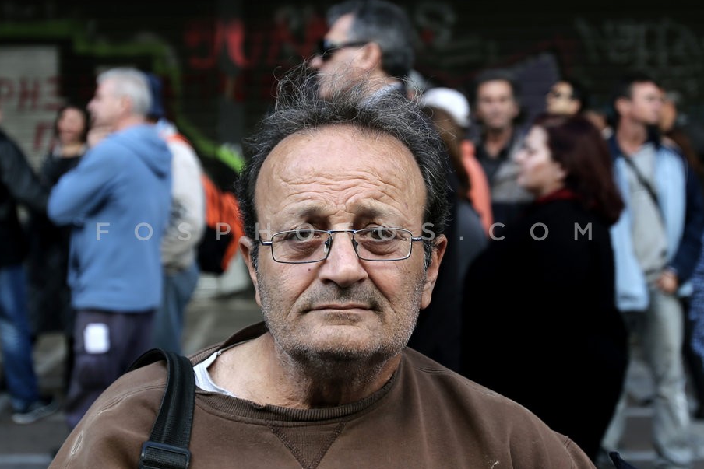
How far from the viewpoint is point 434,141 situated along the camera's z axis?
2.09 meters

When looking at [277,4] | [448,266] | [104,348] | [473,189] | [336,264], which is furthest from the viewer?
[277,4]

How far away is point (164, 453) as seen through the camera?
5.39 ft

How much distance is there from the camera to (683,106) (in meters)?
9.51

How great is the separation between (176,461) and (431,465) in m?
0.48

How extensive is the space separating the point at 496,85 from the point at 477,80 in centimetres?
61

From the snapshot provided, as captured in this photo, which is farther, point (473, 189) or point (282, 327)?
point (473, 189)

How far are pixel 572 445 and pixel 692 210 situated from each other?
340cm

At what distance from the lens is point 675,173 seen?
491 centimetres

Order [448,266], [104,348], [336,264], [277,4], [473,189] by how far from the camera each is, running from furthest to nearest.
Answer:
[277,4], [473,189], [104,348], [448,266], [336,264]

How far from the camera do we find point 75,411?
13.7 ft

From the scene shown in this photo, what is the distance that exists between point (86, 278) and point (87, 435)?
2.65 meters

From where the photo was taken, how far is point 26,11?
9757 millimetres

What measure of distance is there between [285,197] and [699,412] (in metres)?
4.71

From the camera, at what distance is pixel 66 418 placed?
418 centimetres

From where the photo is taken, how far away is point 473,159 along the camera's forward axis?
5.65 m

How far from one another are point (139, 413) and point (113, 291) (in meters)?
2.61

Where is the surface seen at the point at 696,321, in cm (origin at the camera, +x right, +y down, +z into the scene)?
(109, 28, 290)

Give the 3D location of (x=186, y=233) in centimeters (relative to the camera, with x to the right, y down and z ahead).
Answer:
(-83, 0, 458)

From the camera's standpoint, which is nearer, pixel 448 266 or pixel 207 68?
pixel 448 266

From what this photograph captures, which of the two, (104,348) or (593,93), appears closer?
(104,348)

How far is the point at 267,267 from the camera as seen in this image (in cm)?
185

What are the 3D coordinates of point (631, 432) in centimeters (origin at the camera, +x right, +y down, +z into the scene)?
(171, 121, 561)
